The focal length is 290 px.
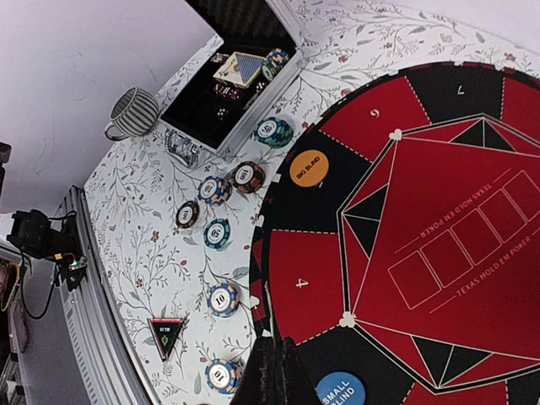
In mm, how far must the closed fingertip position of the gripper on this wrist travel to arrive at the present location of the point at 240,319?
227

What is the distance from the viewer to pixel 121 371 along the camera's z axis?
0.34 metres

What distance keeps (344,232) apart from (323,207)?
38 mm

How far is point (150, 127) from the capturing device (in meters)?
0.56

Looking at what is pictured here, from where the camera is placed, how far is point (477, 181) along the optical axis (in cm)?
24.0

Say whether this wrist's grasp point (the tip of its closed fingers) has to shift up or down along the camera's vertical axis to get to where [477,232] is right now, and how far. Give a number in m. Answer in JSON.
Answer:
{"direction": "up", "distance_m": 0.022}

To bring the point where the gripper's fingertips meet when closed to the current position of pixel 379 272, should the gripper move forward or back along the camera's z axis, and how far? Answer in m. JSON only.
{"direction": "forward", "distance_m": 0.162}

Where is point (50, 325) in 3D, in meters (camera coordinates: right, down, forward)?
(-0.508, 0.286, 0.482)

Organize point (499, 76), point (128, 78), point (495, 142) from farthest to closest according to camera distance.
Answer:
point (128, 78) > point (499, 76) > point (495, 142)

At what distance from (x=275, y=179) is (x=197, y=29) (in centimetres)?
54.6

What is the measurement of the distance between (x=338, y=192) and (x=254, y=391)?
0.27m

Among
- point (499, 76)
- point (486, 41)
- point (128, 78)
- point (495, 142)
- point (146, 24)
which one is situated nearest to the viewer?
point (495, 142)

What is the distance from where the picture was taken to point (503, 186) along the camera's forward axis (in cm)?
22.4

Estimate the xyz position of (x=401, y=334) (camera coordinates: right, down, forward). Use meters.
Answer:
(0.117, 0.121, 0.223)

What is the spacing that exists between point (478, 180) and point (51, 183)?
2.953ft

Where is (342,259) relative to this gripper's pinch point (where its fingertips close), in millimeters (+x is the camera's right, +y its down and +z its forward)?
(70, 6, 184)

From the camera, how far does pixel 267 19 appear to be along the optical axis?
1.266 feet

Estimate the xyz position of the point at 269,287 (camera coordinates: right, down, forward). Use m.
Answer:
(-0.002, 0.093, 0.301)

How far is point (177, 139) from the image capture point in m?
0.49

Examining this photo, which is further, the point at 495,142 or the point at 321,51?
the point at 321,51

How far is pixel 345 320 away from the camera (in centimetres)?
25.2

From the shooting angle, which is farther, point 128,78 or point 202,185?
point 128,78

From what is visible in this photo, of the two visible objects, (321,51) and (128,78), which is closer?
(321,51)

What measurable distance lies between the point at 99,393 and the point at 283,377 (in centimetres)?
48.3

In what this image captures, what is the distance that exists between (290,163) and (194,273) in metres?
0.19

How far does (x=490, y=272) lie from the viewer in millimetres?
204

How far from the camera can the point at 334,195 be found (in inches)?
12.19
